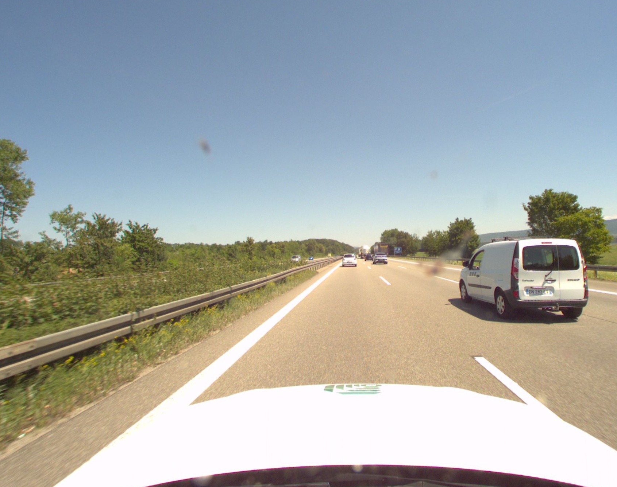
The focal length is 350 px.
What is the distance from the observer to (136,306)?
606cm

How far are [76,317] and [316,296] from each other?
8545mm

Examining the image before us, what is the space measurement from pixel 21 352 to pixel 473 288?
30.8 ft

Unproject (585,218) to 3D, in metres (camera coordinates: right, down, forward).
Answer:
(22.57, -2.05, 26.31)

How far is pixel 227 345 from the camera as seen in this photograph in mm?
6167

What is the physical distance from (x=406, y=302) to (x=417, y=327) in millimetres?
3376

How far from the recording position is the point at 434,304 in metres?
9.83

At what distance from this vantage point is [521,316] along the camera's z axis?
667cm

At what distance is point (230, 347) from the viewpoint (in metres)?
6.02

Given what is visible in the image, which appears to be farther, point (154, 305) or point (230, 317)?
point (230, 317)

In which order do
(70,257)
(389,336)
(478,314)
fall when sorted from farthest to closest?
(70,257)
(478,314)
(389,336)

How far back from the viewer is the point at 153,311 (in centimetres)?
611

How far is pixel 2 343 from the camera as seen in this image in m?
3.86

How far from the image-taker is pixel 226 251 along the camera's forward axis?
79779 mm

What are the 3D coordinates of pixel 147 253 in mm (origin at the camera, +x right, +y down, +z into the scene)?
(-19409, 1197, 46260)

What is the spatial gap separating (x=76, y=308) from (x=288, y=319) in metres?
4.38

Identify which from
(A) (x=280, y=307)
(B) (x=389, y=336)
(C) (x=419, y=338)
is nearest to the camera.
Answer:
(C) (x=419, y=338)

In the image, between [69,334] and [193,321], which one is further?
[193,321]

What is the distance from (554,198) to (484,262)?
93.6ft

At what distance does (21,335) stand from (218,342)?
2933mm

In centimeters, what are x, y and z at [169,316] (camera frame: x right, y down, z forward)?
(-245, 131, 672)

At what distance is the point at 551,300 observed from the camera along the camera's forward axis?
6.03 m

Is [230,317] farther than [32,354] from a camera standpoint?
Yes
